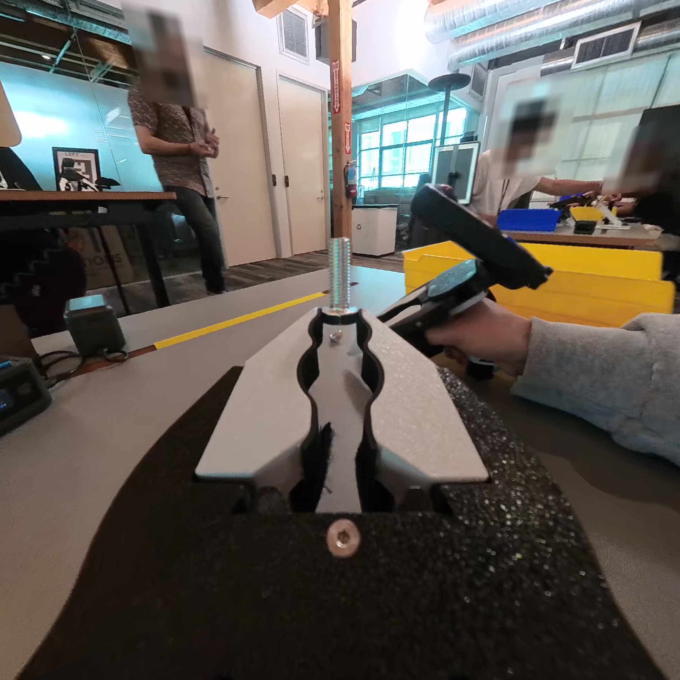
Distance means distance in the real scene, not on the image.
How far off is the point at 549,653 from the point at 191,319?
0.517 m

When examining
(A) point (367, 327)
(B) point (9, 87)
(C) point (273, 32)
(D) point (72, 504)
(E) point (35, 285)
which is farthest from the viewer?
(C) point (273, 32)

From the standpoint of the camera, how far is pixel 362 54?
408.2 centimetres

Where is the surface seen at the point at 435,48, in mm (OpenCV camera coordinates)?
(1363, -4143, 4058)

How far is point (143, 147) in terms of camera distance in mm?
1794

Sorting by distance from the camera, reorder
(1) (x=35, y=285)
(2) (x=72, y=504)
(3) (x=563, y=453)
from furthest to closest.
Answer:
1. (1) (x=35, y=285)
2. (3) (x=563, y=453)
3. (2) (x=72, y=504)

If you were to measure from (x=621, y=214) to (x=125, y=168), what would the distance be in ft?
14.542

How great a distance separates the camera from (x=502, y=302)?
354 mm

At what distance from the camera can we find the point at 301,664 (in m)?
0.037

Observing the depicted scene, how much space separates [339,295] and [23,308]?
1.627 meters

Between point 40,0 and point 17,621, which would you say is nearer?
point 17,621

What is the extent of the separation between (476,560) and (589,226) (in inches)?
73.23

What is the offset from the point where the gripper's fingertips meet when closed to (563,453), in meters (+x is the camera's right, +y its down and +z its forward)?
(0.168, 0.100, 0.062)

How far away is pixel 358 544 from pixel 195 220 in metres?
2.573

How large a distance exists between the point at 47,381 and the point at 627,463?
50.6cm

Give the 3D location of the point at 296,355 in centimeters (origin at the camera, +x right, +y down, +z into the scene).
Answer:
(-1.5, 0.5, 10.0)

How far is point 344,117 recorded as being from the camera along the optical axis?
126.69 inches

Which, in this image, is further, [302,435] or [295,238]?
[295,238]

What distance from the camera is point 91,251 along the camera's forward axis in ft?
9.953

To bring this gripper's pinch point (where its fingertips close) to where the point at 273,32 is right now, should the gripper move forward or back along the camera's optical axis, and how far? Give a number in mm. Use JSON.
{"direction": "forward", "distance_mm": 3509}

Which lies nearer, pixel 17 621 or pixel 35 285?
pixel 17 621

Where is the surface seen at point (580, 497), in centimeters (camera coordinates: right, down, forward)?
(15.4, 10.0, 18.2)

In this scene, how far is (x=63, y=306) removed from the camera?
4.101 ft

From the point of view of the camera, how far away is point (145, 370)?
327mm

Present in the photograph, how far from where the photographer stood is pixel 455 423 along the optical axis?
76 mm

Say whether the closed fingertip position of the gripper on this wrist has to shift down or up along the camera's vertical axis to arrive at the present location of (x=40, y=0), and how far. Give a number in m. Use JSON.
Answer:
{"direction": "up", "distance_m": 2.741}

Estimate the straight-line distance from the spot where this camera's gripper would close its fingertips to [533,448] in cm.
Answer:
19.1
